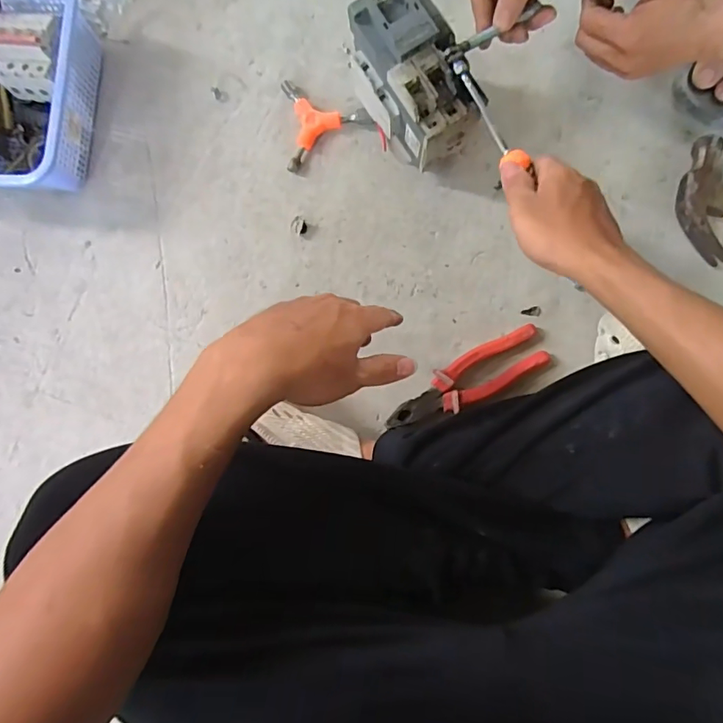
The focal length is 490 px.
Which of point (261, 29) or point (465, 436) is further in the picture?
point (261, 29)

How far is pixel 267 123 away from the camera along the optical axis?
0.567 metres

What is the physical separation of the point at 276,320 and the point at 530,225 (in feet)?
0.649

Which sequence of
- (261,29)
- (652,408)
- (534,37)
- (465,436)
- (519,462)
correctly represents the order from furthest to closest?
(261,29) > (534,37) > (465,436) > (519,462) > (652,408)

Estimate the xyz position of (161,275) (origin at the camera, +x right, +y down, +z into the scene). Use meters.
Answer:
(-0.223, -0.099, 0.571)

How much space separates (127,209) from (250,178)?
146 mm

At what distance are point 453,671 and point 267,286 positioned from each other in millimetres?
398

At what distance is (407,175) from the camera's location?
54.3 centimetres

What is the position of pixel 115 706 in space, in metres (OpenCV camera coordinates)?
(-0.131, 0.185, 0.291)

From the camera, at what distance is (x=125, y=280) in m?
0.578

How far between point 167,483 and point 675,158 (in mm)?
585

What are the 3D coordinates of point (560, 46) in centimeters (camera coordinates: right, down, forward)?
(22.8, -36.1, 52.3)

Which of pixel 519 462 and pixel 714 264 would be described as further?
pixel 714 264

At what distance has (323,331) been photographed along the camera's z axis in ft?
1.022

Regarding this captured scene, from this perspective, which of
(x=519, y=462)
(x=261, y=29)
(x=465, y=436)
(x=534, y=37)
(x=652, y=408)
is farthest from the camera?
(x=261, y=29)

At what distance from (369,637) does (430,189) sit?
1.419 feet

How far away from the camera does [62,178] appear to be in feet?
1.750

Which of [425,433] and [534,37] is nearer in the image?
[425,433]

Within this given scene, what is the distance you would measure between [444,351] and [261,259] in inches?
9.02

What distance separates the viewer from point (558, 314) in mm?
513

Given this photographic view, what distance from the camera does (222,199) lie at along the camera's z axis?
0.563 metres

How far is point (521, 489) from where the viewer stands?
1.312 feet

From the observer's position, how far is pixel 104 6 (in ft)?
1.902
